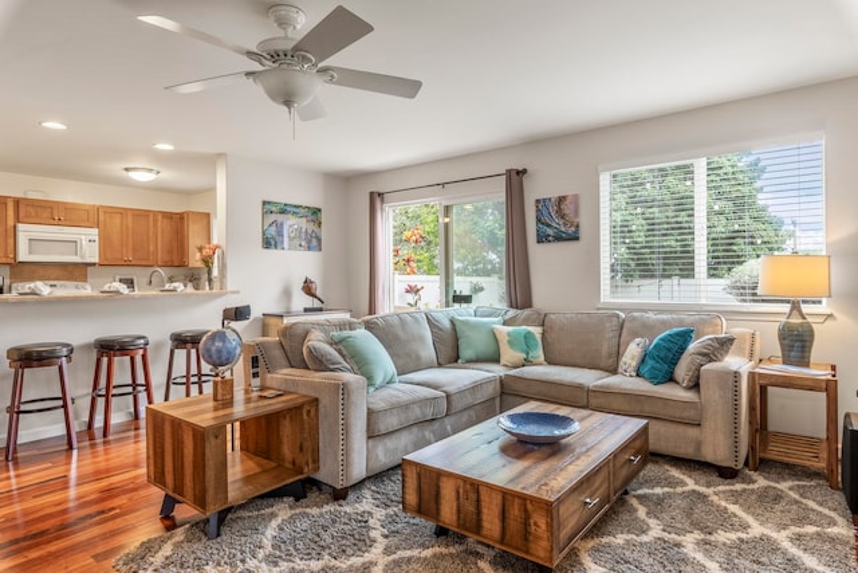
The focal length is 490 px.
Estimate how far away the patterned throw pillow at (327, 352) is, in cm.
287.3
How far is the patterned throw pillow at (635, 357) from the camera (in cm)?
341.8
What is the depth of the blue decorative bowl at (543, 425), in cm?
233.0
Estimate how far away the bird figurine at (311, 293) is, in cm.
557.8
